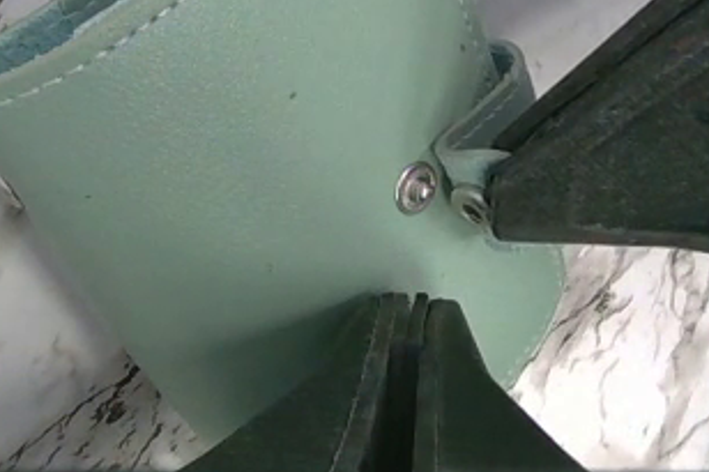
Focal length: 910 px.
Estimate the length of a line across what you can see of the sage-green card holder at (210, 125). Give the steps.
Physical span ≈ 7.9 cm
Edges: (90, 300), (517, 55)
Span in the image = sqrt((517 - 90)^2 + (300 - 55)^2) = 492 px
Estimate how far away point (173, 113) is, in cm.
11.3
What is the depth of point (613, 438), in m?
0.244
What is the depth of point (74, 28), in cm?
11.3
